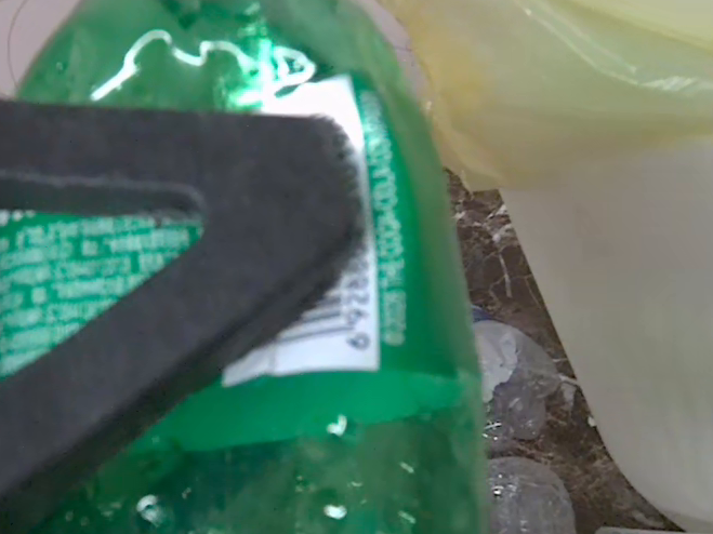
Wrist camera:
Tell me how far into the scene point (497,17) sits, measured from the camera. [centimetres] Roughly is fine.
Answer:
19
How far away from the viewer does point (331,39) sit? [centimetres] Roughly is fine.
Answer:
9
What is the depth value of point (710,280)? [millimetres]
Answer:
224
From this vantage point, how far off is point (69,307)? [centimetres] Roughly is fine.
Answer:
7
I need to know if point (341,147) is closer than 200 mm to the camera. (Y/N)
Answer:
Y.
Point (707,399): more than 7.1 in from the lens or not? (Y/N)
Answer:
Y.
